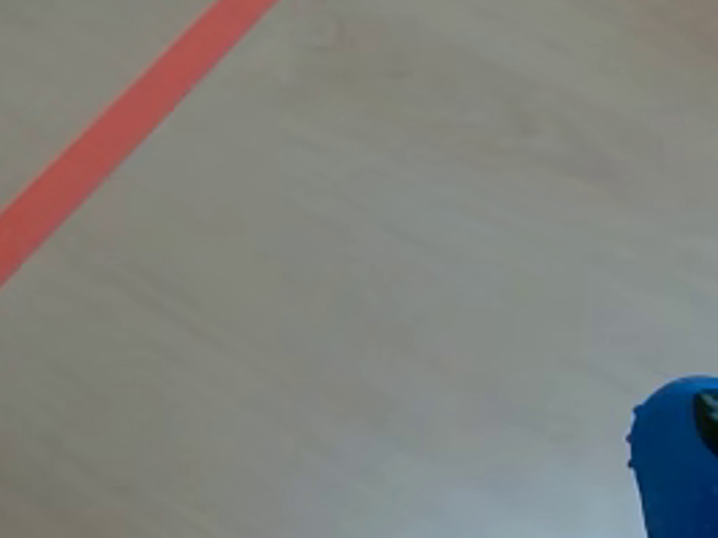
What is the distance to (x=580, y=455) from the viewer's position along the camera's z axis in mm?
342

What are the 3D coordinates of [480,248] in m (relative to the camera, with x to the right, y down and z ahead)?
(0.043, -0.006, 0.390)

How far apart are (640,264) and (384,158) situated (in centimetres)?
10.2

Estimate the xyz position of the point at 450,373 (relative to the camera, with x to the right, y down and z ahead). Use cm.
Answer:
(3.0, 3.5, 35.5)

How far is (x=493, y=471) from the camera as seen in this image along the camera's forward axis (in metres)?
0.335

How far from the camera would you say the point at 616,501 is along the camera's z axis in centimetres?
33.3

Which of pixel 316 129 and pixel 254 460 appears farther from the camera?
pixel 316 129

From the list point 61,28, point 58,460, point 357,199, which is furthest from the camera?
point 61,28

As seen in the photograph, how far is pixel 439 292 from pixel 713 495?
28.0 centimetres

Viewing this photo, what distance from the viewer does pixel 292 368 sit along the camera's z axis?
13.74 inches

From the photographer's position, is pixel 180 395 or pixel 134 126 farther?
pixel 134 126

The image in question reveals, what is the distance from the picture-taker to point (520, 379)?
358 mm

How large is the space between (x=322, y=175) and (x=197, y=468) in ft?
0.427

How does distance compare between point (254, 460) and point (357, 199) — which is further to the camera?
point (357, 199)

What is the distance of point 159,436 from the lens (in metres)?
0.328

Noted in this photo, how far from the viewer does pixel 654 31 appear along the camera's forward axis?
47.6 cm

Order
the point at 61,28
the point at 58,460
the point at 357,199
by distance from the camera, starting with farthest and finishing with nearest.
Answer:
the point at 61,28, the point at 357,199, the point at 58,460

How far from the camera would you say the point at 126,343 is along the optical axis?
347 mm

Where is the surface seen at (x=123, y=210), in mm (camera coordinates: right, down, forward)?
(-84, -20, 381)

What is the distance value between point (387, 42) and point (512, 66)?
5.2cm

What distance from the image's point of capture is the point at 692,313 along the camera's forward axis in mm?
383

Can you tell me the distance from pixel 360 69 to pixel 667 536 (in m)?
0.354

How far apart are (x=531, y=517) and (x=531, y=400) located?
0.140 ft
